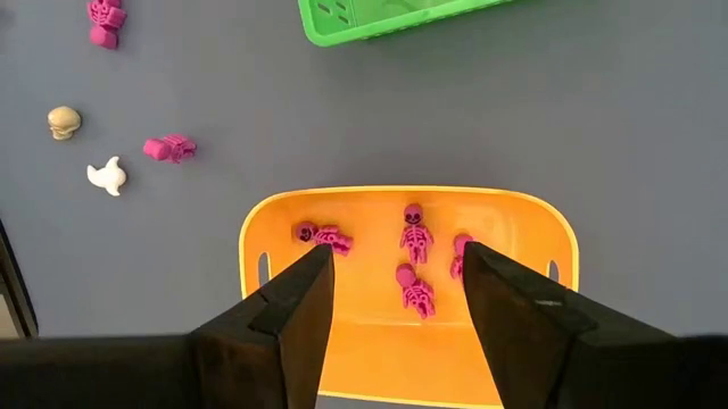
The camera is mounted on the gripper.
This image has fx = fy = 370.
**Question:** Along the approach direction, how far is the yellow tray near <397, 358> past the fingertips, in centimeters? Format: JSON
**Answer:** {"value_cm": 6.8}

